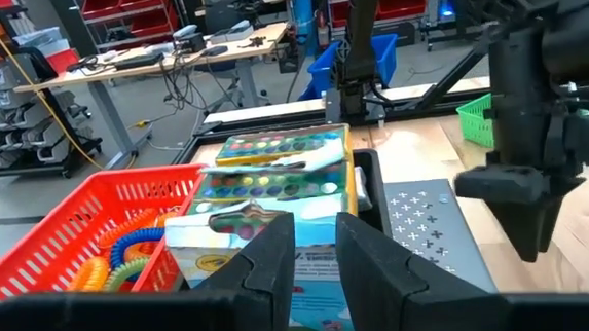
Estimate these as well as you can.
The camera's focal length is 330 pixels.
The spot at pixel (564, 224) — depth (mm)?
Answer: I'd estimate 413mm.
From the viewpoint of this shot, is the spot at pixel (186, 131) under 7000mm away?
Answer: yes
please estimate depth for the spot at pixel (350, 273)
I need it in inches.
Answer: Roughly 3.5in from the viewpoint.
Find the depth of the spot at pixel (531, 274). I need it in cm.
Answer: It's 36.3cm away.
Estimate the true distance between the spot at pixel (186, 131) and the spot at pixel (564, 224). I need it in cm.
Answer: It's about 286.5cm.
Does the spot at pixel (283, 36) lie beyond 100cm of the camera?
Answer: yes
